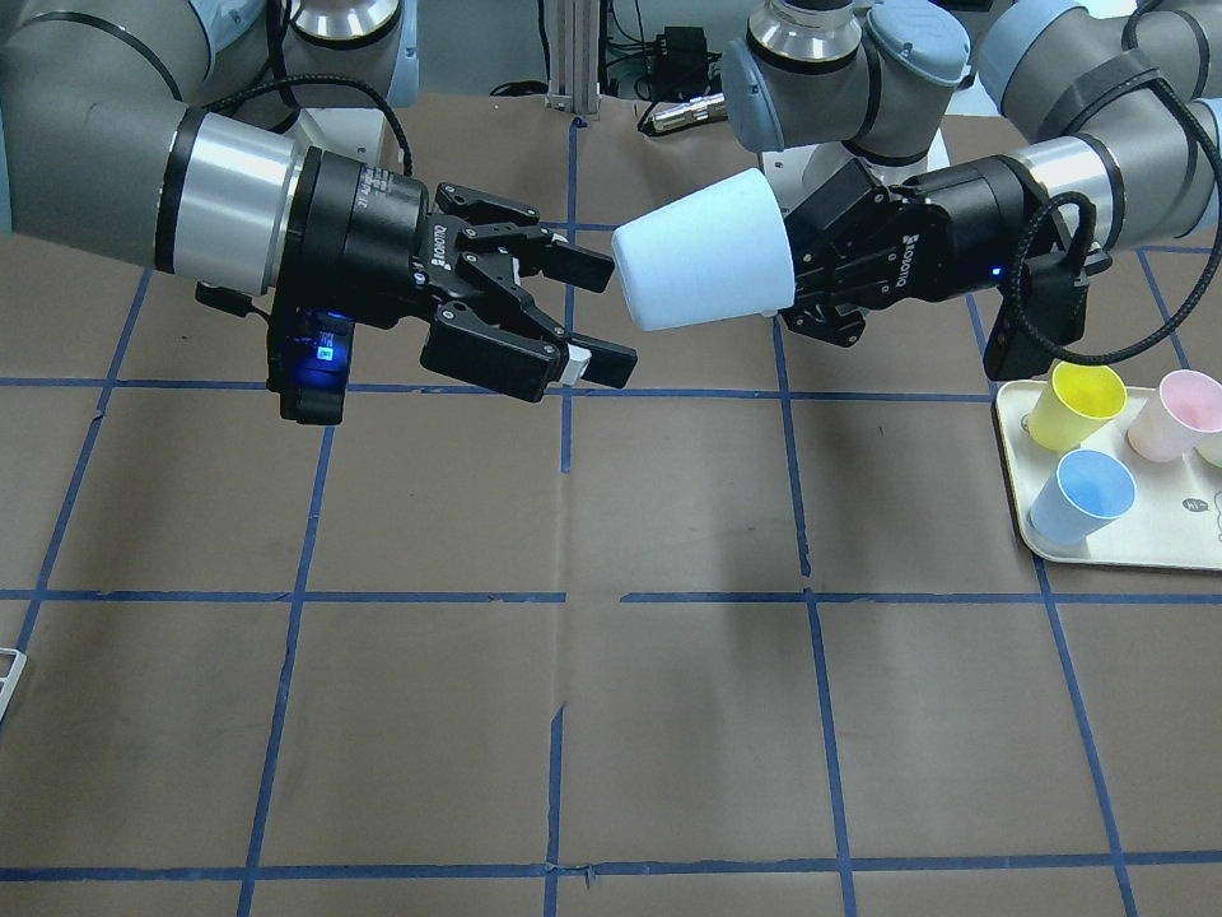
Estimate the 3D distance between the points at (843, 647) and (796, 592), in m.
0.068
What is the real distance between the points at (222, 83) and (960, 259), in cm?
79.8
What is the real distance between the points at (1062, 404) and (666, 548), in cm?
43.1
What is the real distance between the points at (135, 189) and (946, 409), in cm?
82.7
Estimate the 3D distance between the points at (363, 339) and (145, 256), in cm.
60.5
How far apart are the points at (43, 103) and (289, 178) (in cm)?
9.4
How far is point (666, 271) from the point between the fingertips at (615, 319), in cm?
4.3
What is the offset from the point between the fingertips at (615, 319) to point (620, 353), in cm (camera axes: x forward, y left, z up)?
-4.4, -0.4, -2.5
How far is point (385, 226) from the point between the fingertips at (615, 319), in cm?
13.6
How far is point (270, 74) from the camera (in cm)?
92.1
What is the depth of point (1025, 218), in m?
0.506
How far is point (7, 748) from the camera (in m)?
0.762
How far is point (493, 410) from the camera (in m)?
0.952
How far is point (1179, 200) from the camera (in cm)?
50.6
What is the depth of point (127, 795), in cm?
74.7
